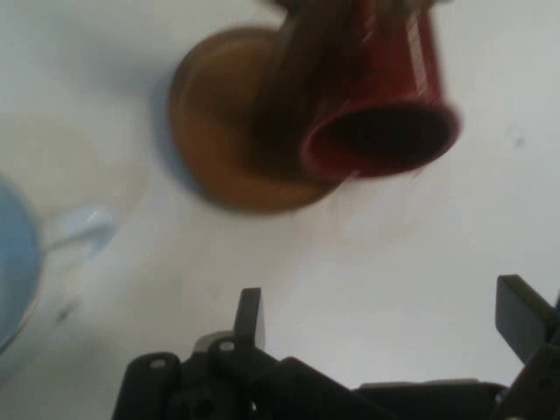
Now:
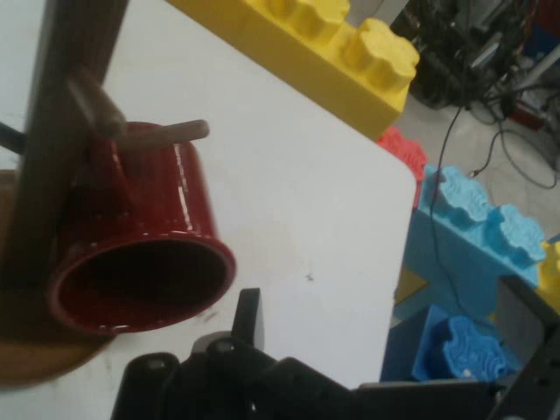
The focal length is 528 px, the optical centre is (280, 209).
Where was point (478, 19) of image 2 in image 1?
out of view
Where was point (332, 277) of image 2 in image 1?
[544, 143]
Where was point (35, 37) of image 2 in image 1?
out of view
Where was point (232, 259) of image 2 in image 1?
[457, 122]
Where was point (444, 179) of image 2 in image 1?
out of view
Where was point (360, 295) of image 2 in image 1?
out of view
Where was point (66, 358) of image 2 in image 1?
[302, 196]
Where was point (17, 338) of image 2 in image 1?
[265, 176]
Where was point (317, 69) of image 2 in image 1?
out of view
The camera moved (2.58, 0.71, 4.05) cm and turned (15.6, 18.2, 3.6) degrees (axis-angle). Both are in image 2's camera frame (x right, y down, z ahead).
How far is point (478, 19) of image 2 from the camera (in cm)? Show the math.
Match in image 1: out of view, so can't triangulate
Depth ~ 184.6 cm
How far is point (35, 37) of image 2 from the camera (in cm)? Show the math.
Match in image 1: out of view, so can't triangulate
Depth ~ 46.8 cm
